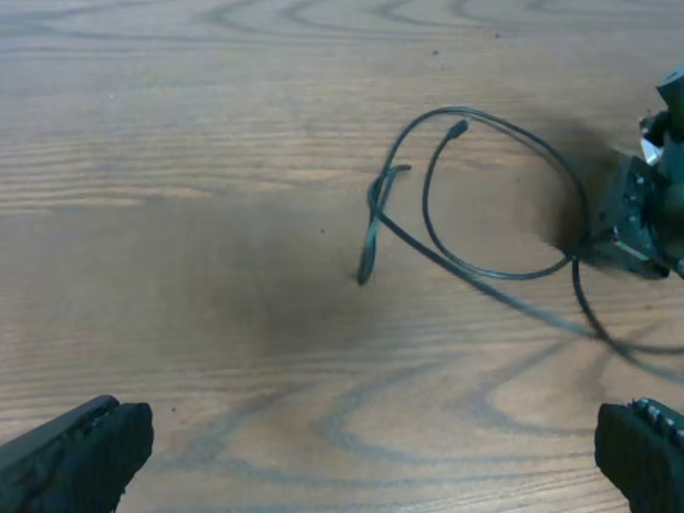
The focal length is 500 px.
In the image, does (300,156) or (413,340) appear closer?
(413,340)

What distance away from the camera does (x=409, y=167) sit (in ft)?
1.569

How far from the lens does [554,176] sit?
47.6 cm

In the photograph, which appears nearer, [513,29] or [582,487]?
[582,487]

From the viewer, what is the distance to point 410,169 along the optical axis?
1.566ft

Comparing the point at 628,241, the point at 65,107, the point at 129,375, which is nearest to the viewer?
the point at 628,241

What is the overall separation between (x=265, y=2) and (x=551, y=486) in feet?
1.902

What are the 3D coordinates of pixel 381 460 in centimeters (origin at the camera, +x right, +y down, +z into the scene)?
(2.9, 14.5, 35.4)

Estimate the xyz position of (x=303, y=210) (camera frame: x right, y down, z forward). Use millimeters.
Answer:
(-33, -41, 452)

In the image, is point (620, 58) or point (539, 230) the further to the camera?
point (620, 58)

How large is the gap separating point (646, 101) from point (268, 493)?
0.546m

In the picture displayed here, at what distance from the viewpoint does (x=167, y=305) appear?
0.408m

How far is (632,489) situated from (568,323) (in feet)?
1.153

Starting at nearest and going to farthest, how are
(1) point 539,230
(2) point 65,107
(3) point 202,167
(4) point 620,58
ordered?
(1) point 539,230
(3) point 202,167
(2) point 65,107
(4) point 620,58

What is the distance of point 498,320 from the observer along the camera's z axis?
0.403 metres

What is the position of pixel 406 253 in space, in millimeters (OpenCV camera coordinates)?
(57, -3, 432)

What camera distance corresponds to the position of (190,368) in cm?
38.4

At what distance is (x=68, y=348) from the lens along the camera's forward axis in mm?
391

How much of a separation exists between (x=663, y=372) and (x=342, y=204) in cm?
30.5

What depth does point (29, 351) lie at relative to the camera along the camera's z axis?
390 millimetres

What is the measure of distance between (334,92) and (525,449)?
383 mm

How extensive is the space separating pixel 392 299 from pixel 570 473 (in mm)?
185

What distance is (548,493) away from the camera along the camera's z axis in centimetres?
34.2
